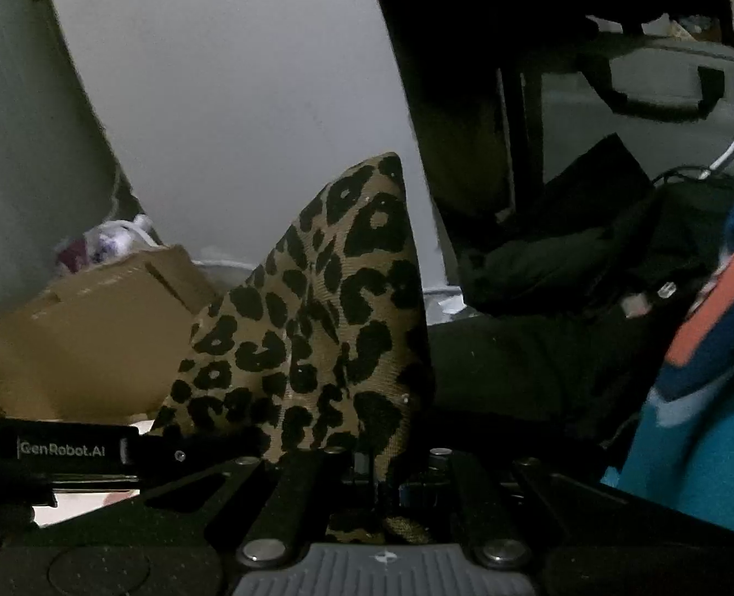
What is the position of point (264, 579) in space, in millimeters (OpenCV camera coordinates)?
(-15, 39, 47)

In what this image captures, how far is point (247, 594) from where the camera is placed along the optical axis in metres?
0.04

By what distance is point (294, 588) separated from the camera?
0.05 meters

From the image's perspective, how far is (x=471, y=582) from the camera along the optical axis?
46 mm

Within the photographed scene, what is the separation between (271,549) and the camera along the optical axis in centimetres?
5.4

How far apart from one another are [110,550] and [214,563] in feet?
0.06

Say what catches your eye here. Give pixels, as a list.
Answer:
- garment (332, 336)

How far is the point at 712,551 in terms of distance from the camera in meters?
0.04

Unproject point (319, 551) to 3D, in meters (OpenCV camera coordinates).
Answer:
(-0.008, 0.038, 0.054)

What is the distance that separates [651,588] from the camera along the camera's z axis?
3.6 cm

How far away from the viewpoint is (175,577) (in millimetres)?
44

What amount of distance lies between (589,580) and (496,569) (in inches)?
0.56

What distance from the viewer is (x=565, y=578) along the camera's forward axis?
0.04 metres

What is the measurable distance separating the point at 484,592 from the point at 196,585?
4.0 cm
